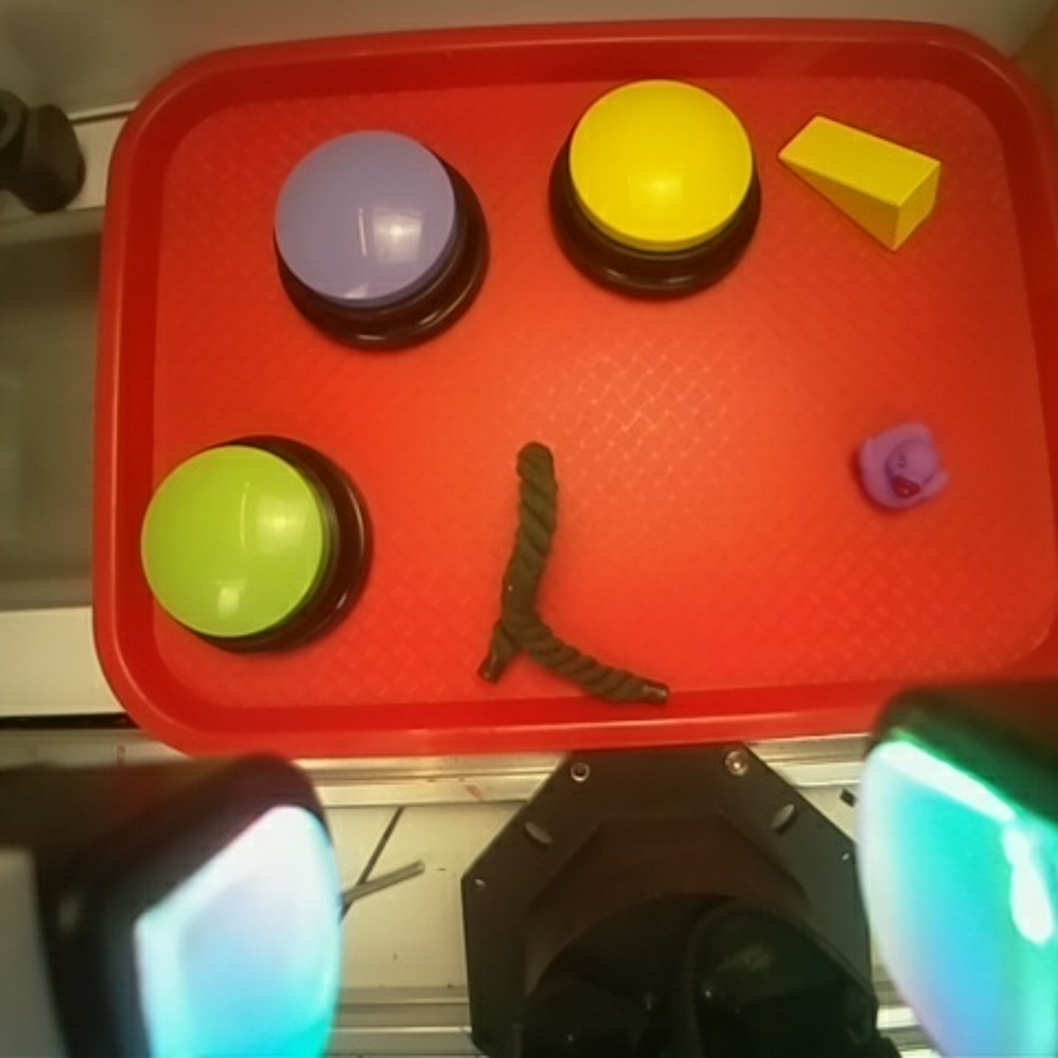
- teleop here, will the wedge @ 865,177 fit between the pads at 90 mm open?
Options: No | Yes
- Yes
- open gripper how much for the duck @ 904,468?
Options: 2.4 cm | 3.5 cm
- 3.5 cm
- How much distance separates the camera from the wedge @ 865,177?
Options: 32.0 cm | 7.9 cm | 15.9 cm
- 32.0 cm
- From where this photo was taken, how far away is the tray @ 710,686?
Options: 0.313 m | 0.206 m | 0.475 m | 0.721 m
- 0.313 m
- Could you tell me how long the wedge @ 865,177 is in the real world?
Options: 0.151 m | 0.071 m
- 0.071 m
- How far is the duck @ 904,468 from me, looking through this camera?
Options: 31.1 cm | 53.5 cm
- 31.1 cm
